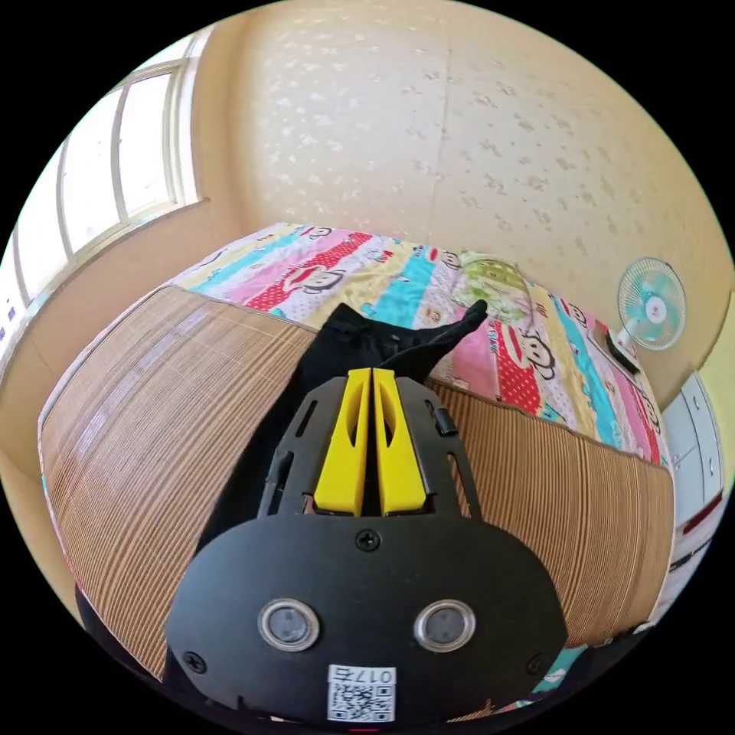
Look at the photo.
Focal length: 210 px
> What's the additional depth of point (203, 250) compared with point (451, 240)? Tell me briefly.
23.7 centimetres more distance.
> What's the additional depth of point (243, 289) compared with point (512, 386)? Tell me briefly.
17.4 centimetres more distance.
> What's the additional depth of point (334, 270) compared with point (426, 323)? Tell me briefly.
13.5 centimetres more distance.
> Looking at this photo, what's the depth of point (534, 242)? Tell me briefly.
Estimated at 61.6 centimetres.
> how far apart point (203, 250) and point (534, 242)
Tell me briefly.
Roughly 182.0 centimetres.
